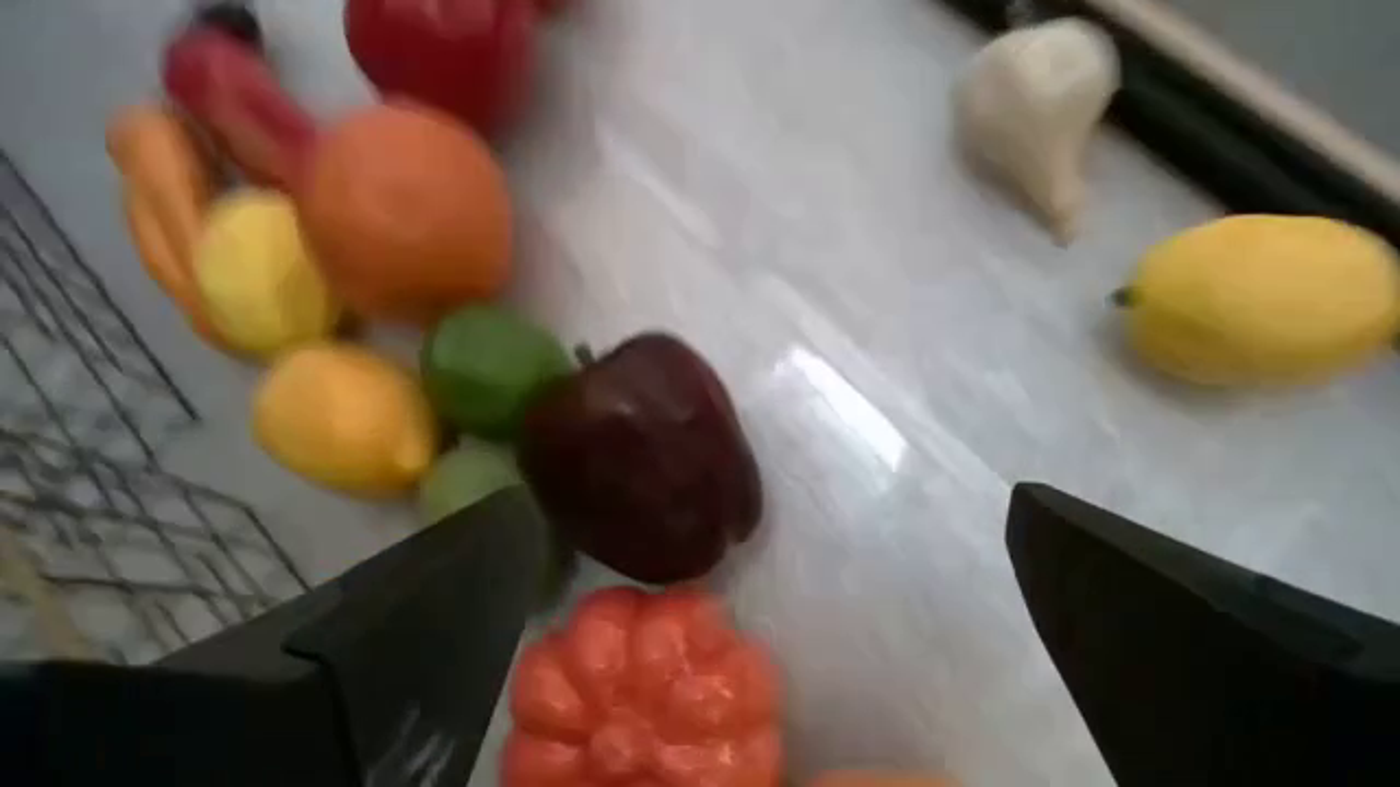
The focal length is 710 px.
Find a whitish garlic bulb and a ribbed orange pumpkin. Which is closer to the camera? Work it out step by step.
Whitish garlic bulb: pixel (1031, 99), depth ≈ 22.2 cm
Ribbed orange pumpkin: pixel (637, 687), depth ≈ 18.8 cm
Depths: 18.8 < 22.2
Answer: ribbed orange pumpkin
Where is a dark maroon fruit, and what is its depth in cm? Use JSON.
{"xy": [637, 455], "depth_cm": 19.9}
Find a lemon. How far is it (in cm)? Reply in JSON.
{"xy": [1256, 296], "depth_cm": 19.4}
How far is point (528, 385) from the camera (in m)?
0.234
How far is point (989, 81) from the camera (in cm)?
23.4
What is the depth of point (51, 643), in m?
0.285
